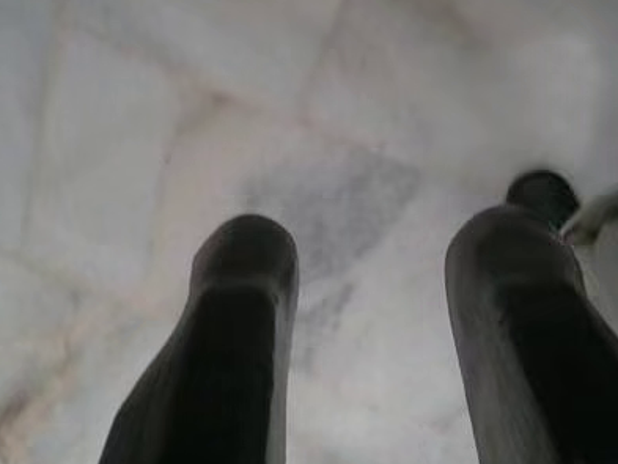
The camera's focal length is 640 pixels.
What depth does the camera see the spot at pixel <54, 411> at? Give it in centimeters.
69.6 cm

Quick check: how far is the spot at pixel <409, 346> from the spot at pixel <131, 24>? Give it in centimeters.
40.2 cm

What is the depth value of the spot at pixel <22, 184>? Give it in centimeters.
65.5 cm

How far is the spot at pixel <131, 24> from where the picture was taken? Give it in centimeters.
60.2 cm

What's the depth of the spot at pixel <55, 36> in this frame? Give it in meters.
0.619 m

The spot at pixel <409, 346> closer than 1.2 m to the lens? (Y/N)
Y

